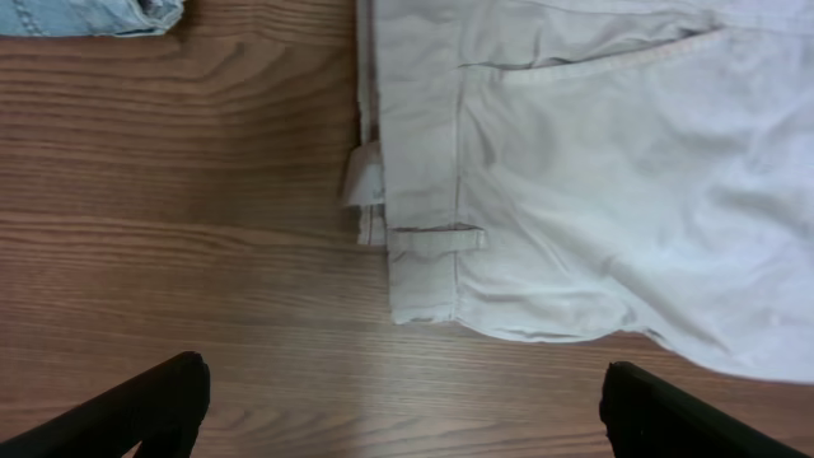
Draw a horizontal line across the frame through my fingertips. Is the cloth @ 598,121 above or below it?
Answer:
above
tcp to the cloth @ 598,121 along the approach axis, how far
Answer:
8.2 inches
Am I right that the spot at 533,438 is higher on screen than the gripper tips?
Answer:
no
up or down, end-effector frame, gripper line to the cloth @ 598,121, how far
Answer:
0.7 inches up
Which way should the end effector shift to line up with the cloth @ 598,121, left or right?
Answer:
right
